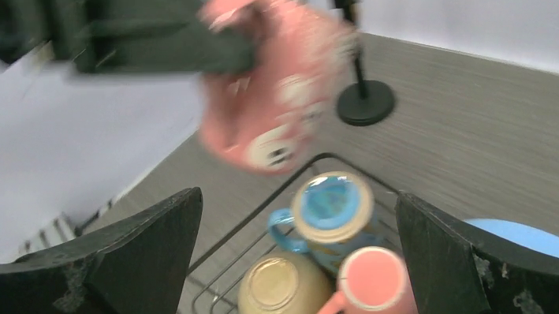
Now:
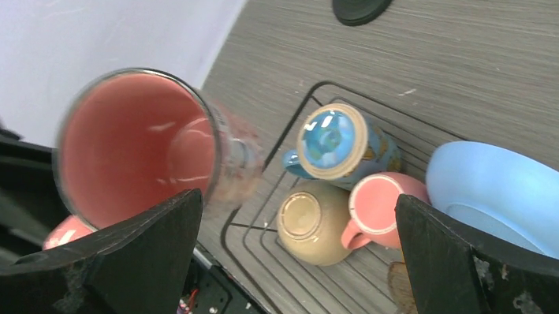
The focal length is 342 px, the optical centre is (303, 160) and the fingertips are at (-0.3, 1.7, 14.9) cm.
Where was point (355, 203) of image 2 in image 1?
[348, 272]
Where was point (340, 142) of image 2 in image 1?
[342, 206]
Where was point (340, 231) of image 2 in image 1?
[313, 313]
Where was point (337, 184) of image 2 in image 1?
[322, 257]
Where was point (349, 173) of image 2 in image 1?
[346, 240]
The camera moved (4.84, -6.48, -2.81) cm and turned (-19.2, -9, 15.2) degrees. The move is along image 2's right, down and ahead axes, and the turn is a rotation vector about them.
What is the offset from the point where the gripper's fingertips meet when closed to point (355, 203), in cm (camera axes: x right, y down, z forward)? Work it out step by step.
Same point in image 1: (348, 272)
Lens distortion: small
Corrected for the turn = (348, 272) rotated by (19.2, 9, -15.2) degrees = (414, 134)
Shift in y = 134 - 203 = -69 px
Pixels from centre = 134 - 160 = -26 px
Depth = (focal length * move down - pixels from centre * move ahead) / shift = (342 * (-6.48) - (-26) * (-2.81)) / (-69) = (-2216.16 - 73.06) / (-69) = -2289.22 / (-69) = 33.2 cm
Right of the camera = (x - centre x) * depth / focal length = (355 - 303) * 33.2 / 342 = 5.0 cm
Down from the camera = (y - centre y) * depth / focal length = (203 - 160) * 33.2 / 342 = 4.2 cm
From the fingertips = (right, down, depth) - fingertips = (5.0, 4.2, 33.2) - (-0.3, 1.7, 14.9) = (5.3, 2.5, 18.3) cm
Is that point where the fingertips would close? no
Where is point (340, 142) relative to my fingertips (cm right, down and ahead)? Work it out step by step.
Same point in image 1: (342, 206)
Lens distortion: small
Corrected for the turn = (342, 206) rotated by (19.2, 9, -15.2) degrees = (395, 71)
Shift in y = 71 - 142 = -71 px
Pixels from centre = 71 - 160 = -89 px
Depth = (focal length * move down - pixels from centre * move ahead) / shift = (342 * (-6.48) - (-89) * (-2.81)) / (-71) = (-2216.16 - 250.09) / (-71) = -2466.25 / (-71) = 34.7 cm
Right of the camera = (x - centre x) * depth / focal length = (340 - 303) * 34.7 / 342 = 3.8 cm
Down from the camera = (y - centre y) * depth / focal length = (142 - 160) * 34.7 / 342 = -1.8 cm
From the fingertips = (right, down, depth) - fingertips = (3.8, -1.8, 34.7) - (-0.3, 1.7, 14.9) = (4.1, -3.5, 19.8) cm
Is that point where the fingertips would close? no
